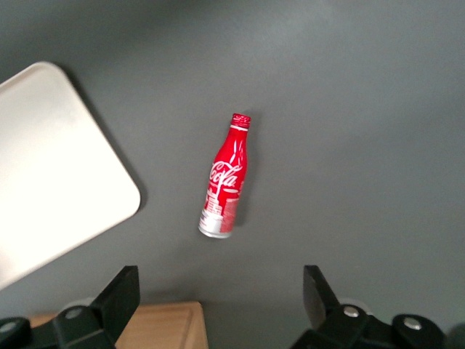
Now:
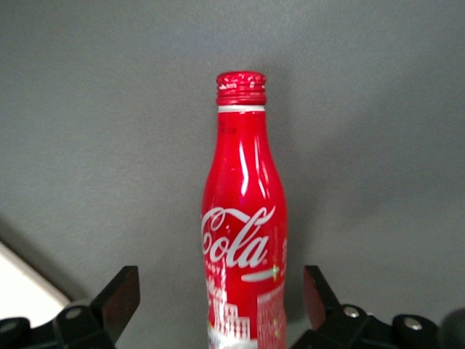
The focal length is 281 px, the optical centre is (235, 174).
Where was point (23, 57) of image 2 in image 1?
[156, 81]
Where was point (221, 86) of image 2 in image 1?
[234, 118]
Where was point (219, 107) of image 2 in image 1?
[231, 125]
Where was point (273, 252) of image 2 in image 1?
[237, 183]
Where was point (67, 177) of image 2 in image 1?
[157, 134]
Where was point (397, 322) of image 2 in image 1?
on the gripper
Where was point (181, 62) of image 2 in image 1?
[219, 101]
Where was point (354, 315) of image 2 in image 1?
on the gripper
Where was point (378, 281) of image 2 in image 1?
[276, 213]
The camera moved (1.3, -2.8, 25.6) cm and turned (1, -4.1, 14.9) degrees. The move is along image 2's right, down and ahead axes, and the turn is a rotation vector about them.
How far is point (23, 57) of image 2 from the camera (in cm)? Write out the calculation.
In image 1: (156, 81)
Lens distortion: small
Without the rotation = (156, 81) rotated by (-1, 4.1, -14.9) degrees = (157, 108)
Parallax in x = 157 − 23 = 134 px
Pixels from centre = 157 − 235 = -78 px
Depth = (focal length × move right − pixels from centre × move ahead) / parallax = (281 × 1.3 − (-78) × 25.6) / 134 = (365.3 − (-1996.8)) / 134 = 2362.1 / 134 = 17.6 cm
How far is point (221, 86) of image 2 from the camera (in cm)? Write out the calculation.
In image 1: (234, 118)
Lens distortion: small
Without the rotation = (234, 118) rotated by (-1, 4.1, -14.9) degrees = (240, 123)
Parallax in y = 123 − 86 = 37 px
Pixels from centre = 123 − 174 = -51 px
Depth = (focal length × move down − pixels from centre × move ahead) / parallax = (281 × (-2.8) − (-51) × 25.6) / 37 = (-786.8 − (-1305.6)) / 37 = 518.8 / 37 = 14.0 cm
